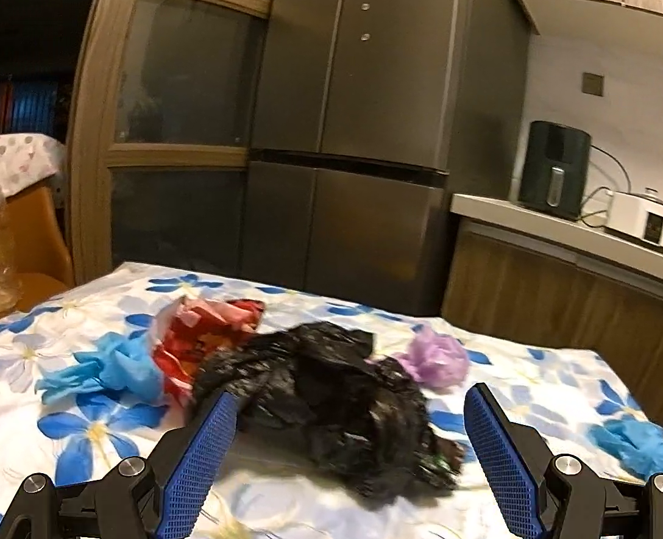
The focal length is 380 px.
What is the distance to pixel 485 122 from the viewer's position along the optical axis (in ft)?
3.108

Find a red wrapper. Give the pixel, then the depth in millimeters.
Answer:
(200, 331), 222 millimeters

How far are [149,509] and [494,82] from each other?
1.173 meters

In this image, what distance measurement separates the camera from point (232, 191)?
1.298 metres

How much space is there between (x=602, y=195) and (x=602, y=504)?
4.224 feet

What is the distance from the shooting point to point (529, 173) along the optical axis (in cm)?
101.7

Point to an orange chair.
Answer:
(33, 233)

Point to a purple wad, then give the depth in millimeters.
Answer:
(435, 361), 307 millimeters

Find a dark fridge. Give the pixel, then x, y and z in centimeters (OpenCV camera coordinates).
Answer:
(356, 124), at (6.0, -37.7, 91.2)

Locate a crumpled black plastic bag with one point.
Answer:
[331, 398]

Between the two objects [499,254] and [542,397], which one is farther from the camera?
[499,254]

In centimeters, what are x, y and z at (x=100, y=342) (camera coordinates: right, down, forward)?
(-21.3, 6.3, 28.9)

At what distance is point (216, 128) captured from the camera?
1.211 m

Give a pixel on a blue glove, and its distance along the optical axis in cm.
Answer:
(112, 371), 22.5 cm

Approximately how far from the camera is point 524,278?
0.810m

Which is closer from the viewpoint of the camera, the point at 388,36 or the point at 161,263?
the point at 388,36

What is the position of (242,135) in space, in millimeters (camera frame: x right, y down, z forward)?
(-326, -492, 1277)

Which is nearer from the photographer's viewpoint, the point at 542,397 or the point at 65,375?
the point at 65,375

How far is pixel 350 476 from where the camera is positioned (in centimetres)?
19.8

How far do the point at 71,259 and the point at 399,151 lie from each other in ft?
3.148

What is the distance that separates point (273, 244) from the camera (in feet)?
3.891

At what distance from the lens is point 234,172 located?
1283 mm

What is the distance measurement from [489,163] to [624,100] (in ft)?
2.143
